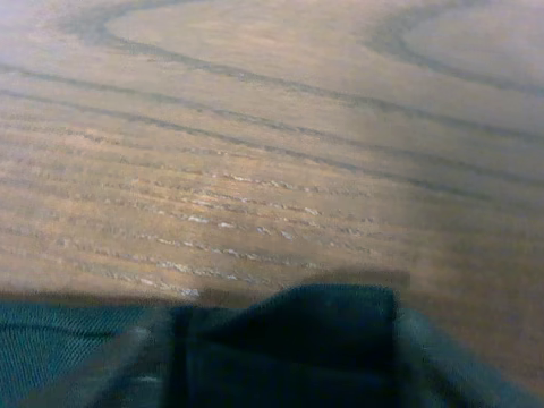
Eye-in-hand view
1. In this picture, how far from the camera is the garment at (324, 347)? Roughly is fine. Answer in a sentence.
The range from the camera to the garment at (324, 347) is 0.09 metres.
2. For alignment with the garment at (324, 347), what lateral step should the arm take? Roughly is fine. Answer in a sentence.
To line the gripper up with the garment at (324, 347), it needs to move 0.01 metres to the right.
